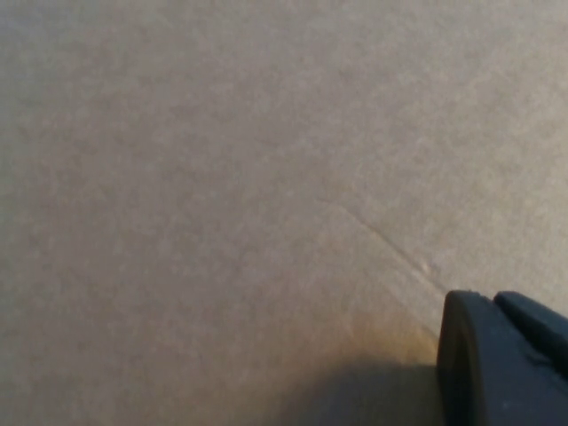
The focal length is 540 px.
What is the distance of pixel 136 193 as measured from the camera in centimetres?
13.8

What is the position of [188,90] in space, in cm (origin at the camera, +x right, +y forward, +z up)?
(-2.6, 15.8, 3.8)

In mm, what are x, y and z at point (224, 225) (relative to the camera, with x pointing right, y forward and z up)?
(-13, 135, -1)

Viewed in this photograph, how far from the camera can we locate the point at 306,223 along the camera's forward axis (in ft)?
0.45

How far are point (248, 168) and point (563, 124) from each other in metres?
0.10

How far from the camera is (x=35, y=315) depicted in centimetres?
12.0

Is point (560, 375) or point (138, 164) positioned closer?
point (560, 375)

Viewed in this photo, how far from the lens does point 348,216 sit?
0.14 meters

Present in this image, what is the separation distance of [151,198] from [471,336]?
3.27 inches

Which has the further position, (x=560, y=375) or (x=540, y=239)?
(x=540, y=239)

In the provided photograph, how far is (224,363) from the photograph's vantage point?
0.388 ft

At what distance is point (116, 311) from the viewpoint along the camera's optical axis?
0.399 feet

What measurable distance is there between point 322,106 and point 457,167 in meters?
0.04

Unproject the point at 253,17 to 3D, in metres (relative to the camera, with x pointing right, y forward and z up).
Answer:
(-0.008, 0.180, 0.067)

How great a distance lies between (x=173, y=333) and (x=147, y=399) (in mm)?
15

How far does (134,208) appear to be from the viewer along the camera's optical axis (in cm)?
13.6

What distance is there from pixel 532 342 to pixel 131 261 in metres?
0.09

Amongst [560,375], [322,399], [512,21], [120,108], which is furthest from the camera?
[512,21]

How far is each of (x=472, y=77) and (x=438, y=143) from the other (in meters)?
0.03

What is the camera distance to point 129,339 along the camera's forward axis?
4.67 inches

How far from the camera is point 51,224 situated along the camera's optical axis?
5.19 inches

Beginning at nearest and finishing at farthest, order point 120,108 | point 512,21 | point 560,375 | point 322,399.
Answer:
point 560,375 → point 322,399 → point 120,108 → point 512,21

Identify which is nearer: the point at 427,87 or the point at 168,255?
the point at 168,255
